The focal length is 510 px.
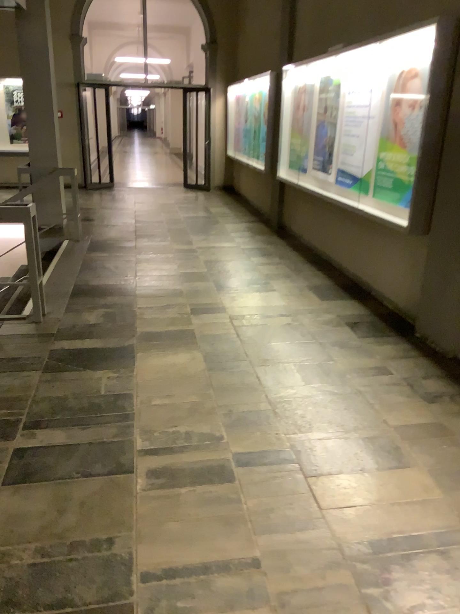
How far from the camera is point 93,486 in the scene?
221 centimetres

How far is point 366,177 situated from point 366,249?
0.66m

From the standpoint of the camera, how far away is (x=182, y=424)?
8.82 feet

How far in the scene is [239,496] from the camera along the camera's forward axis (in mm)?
2180

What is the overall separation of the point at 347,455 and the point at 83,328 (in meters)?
2.22

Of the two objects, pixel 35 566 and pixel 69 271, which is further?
pixel 69 271

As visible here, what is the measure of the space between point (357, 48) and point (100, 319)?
11.0ft

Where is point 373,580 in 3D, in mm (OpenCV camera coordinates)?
(508, 983, 1779)

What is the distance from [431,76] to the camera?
11.7ft

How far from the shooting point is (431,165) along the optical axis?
369 cm

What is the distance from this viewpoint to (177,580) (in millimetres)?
1743

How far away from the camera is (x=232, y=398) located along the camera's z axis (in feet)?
9.70

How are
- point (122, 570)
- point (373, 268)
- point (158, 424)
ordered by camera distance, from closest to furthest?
point (122, 570), point (158, 424), point (373, 268)

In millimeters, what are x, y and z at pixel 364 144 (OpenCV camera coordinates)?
(1258, -1455, 4719)

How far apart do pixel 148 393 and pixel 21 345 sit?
1.12 meters

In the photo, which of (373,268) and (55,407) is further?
(373,268)

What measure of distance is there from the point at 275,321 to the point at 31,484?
90.8 inches

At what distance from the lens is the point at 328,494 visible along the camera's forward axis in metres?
2.21

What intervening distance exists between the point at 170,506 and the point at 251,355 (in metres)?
1.51

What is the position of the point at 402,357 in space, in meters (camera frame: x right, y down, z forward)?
(1.22, 0.40, 3.55)

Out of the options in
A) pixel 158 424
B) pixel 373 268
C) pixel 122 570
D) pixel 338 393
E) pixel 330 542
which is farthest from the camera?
pixel 373 268

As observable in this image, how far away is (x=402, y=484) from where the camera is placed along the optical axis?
2.29 m

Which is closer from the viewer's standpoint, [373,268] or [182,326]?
[182,326]
